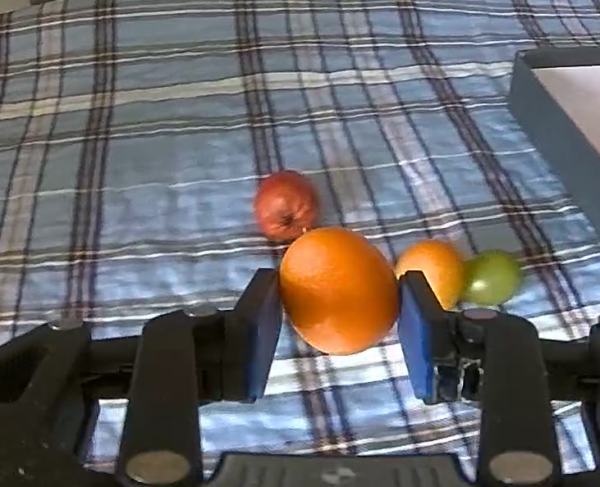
| depth of the box near (581, 160) | 12 inches |
| measured depth of the bed near (97, 135) | 15 inches |
| the point at (295, 220) depth | 12 inches |
| the point at (220, 87) observed depth | 16 inches |
| the point at (99, 110) depth from viewpoint | 15 inches |
